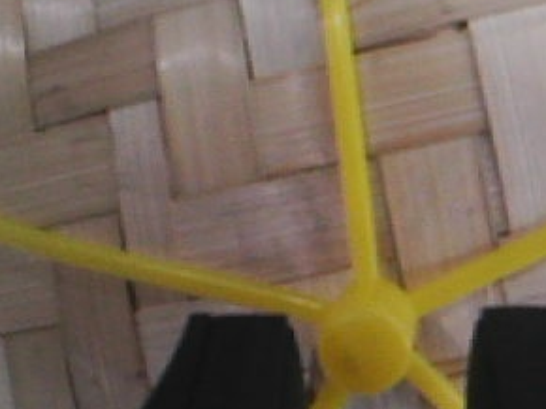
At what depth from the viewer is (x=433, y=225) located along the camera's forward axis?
14.2cm

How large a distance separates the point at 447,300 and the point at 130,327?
2.06 inches

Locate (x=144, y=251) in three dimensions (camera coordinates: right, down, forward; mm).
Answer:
(-21, 7, 155)

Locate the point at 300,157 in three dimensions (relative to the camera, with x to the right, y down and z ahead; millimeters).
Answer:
(4, -7, 146)

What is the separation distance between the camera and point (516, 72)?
14.1cm

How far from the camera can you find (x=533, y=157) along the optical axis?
140 mm

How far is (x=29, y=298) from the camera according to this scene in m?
0.165

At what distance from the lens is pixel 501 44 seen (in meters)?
0.141

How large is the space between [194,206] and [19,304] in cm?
3.7

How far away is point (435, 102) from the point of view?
0.465 feet

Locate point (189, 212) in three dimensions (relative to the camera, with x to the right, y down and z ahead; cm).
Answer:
(-1.3, 0.1, 15.2)

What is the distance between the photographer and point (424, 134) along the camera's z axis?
0.466 ft

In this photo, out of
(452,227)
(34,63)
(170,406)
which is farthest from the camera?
(34,63)

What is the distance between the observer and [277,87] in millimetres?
148

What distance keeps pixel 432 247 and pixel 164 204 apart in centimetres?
4.4

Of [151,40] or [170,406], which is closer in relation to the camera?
[170,406]

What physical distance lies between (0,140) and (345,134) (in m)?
0.062

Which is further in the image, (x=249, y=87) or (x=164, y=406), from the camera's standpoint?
(x=249, y=87)

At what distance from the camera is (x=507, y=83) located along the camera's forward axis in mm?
141

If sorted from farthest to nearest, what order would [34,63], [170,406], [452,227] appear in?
[34,63]
[452,227]
[170,406]

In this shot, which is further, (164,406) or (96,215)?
(96,215)

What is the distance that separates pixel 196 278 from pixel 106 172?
24 millimetres
